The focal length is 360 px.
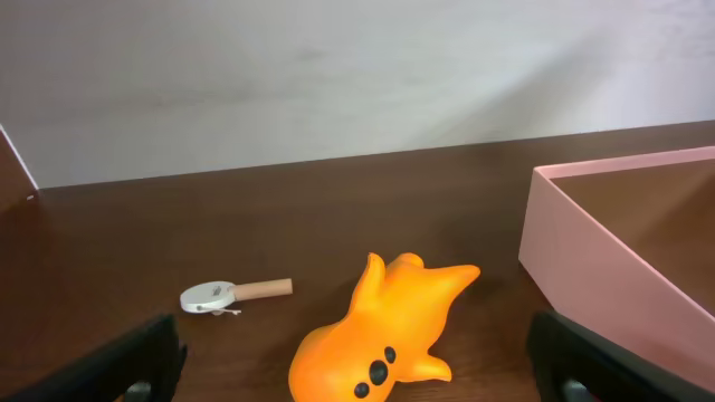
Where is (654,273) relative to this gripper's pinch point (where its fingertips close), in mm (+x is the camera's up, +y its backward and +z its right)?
(-6, -106, 166)

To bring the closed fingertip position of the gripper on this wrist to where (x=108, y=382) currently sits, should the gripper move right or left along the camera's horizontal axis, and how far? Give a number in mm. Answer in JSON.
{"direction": "left", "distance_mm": 47}

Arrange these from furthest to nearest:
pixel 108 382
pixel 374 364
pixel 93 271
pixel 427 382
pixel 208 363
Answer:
pixel 93 271 > pixel 208 363 > pixel 427 382 > pixel 374 364 > pixel 108 382

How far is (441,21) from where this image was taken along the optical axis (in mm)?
525

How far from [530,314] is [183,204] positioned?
18.37 inches

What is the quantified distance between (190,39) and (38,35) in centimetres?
21.4

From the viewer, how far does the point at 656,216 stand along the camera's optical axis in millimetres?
338

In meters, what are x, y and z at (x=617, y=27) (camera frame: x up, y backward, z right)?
(0.263, -0.539, 0.388)

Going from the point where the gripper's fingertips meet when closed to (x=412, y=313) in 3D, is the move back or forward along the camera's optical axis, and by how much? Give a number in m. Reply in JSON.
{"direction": "forward", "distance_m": 0.154}

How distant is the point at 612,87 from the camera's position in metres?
0.582

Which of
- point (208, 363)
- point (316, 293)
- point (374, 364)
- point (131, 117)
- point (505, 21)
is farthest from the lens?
point (131, 117)

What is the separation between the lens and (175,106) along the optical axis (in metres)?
0.568

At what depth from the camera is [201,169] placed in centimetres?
62.1

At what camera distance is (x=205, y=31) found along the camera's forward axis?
0.519 m

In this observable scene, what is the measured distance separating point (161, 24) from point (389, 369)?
55.0cm

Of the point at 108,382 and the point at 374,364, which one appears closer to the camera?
the point at 108,382

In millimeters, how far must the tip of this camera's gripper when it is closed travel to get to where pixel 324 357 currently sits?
133

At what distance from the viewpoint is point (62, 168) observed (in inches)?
24.08

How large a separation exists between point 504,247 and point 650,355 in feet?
0.560

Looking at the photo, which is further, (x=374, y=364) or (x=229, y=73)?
(x=229, y=73)

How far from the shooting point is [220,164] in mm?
619

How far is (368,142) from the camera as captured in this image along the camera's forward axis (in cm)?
61.0

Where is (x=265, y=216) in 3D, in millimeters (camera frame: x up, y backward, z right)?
(-18, -480, -124)

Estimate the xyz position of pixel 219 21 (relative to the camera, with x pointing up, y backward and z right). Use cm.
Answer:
(25.8, -51.4, -19.9)

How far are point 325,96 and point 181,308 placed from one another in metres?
0.369

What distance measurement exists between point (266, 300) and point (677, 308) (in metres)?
0.302
